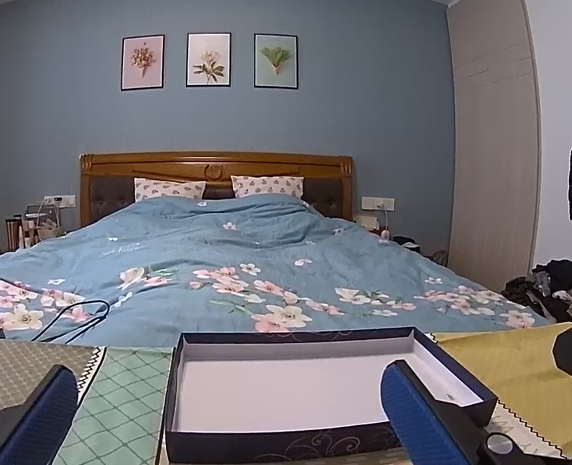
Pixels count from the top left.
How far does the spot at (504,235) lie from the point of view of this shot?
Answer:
About 213.3 cm.
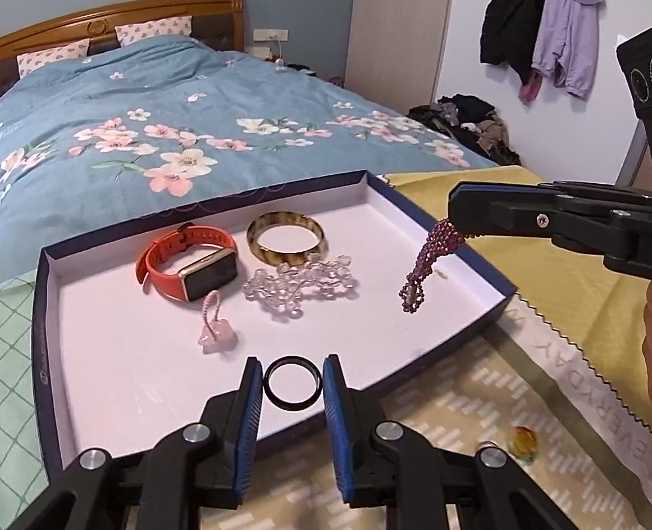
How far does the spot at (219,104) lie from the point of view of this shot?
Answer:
About 90.4 cm.
